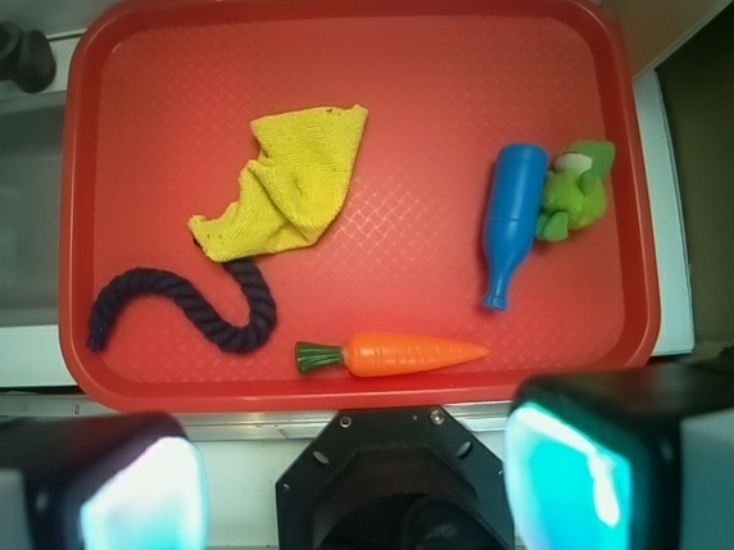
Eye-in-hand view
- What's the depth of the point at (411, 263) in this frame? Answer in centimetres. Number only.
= 29.6
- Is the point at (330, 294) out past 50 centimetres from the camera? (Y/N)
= N
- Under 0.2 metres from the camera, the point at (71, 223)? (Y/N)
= N
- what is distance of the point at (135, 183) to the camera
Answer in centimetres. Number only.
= 29.3
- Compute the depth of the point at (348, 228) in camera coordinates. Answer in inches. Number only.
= 11.7
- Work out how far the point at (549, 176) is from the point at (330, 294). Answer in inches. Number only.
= 6.7
